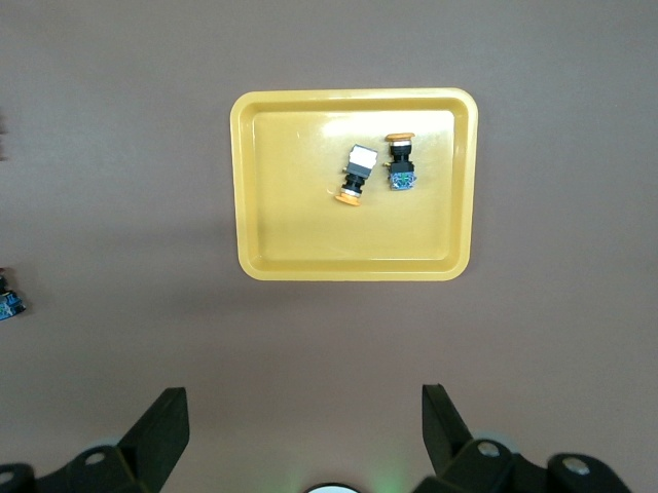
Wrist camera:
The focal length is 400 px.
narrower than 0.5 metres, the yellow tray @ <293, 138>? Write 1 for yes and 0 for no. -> 1
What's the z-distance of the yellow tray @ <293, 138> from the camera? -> 56.5 centimetres.
